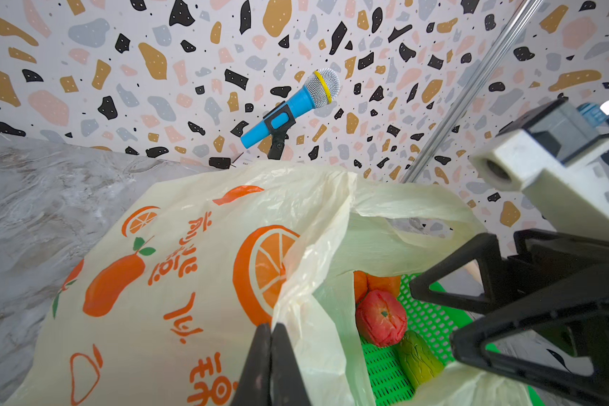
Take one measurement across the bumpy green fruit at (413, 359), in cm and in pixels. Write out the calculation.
Actual size ≈ 4.8 cm
Opposite edges: (401, 369), (429, 347)
Size in the image = √((429 - 401)² + (369 - 347)²) = 36 px
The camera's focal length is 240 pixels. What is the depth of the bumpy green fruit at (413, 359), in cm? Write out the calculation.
Depth = focal length · actual size / size in the image = 240 · 4.8 / 36 = 32.0 cm
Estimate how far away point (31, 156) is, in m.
0.416
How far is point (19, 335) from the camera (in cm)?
23.5
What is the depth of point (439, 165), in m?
0.793
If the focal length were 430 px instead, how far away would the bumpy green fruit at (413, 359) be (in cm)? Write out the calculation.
Depth = focal length · actual size / size in the image = 430 · 4.8 / 36 = 57.3 cm
